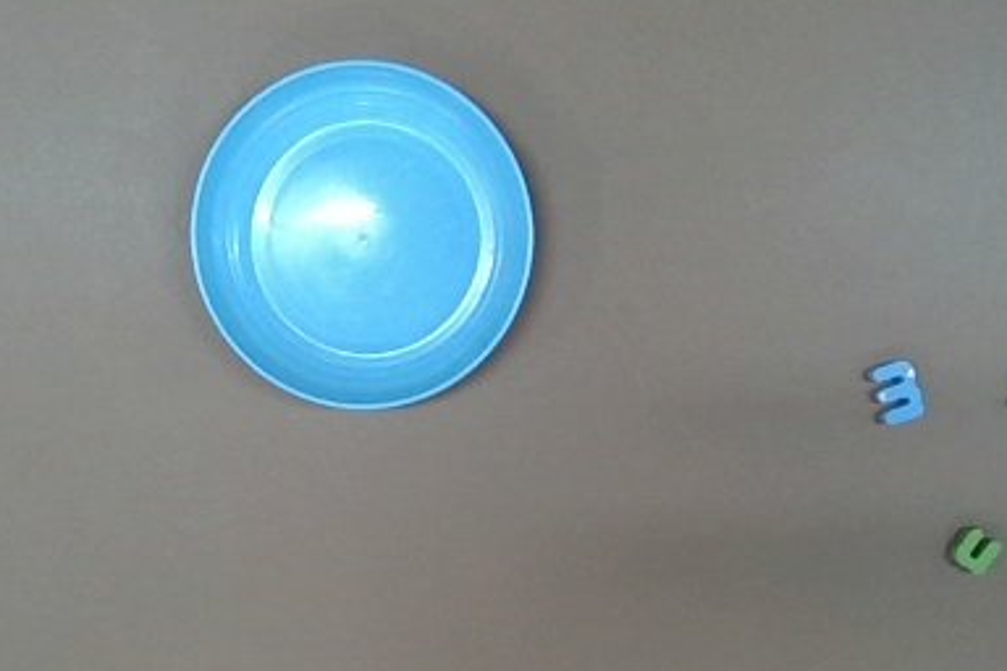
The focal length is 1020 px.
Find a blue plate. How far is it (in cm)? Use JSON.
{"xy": [360, 234], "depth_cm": 60.5}
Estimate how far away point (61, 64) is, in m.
0.596
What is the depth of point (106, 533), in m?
0.643
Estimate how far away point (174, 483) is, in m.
0.636
